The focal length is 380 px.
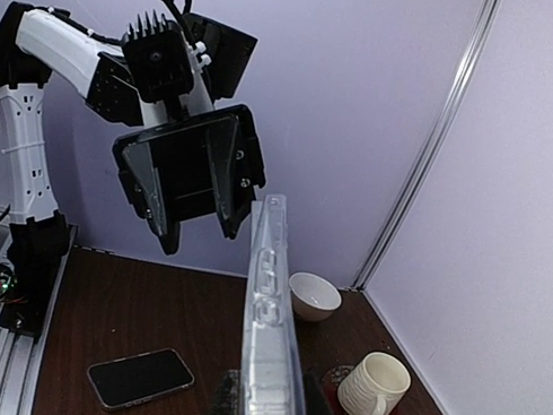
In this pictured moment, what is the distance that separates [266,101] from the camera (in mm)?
716

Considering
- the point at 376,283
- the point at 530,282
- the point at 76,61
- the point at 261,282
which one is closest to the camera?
the point at 261,282

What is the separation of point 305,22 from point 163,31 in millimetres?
549

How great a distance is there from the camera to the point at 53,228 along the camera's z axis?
1.586ft

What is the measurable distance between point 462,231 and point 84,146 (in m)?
0.780

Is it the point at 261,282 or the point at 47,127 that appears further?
the point at 47,127

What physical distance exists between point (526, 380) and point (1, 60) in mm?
953

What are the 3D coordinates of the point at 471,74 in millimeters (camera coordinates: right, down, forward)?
(464, -309, 792)

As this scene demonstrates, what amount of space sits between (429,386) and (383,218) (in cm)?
42.6

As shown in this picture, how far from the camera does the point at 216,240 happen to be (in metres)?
0.795

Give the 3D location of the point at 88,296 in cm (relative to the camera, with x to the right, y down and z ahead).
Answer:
(-31.7, 15.5, 58.7)

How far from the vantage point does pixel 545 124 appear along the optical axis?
600mm

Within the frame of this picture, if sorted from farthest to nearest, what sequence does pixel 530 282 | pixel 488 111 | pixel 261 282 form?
pixel 488 111, pixel 530 282, pixel 261 282

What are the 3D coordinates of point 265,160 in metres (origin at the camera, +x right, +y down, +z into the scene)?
(-0.022, -0.096, 0.775)

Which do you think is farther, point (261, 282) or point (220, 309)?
point (220, 309)

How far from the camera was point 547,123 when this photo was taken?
59.6 cm

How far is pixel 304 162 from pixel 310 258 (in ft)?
0.841

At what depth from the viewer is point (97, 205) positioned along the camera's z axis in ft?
2.319

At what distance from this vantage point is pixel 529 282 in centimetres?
58.4

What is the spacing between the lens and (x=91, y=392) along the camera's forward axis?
0.435m

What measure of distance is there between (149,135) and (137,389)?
39.0 centimetres

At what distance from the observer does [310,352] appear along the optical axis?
695 mm
